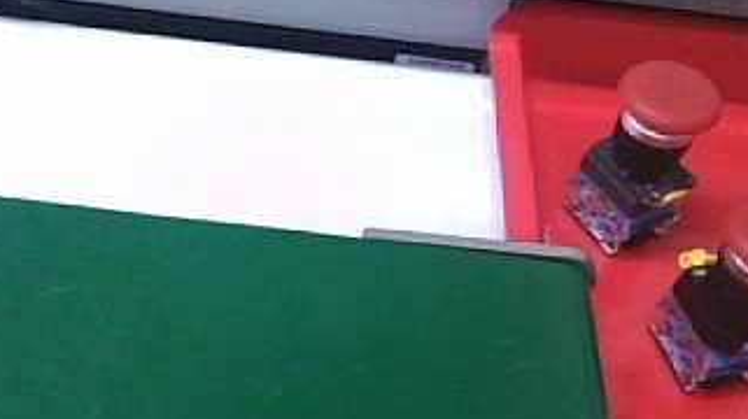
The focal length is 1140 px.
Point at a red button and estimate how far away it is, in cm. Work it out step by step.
Position in the image: (672, 101)
Edge pixels: (623, 98), (721, 98)
Span in the image = 721 - 623 = 98 px
True span ≈ 3.6 cm
Depth = focal length · true span / span in the image = 1140 · 3.6 / 98 = 41.9 cm
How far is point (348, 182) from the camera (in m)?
0.503
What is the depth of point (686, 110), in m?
0.427
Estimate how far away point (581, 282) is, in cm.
38.1
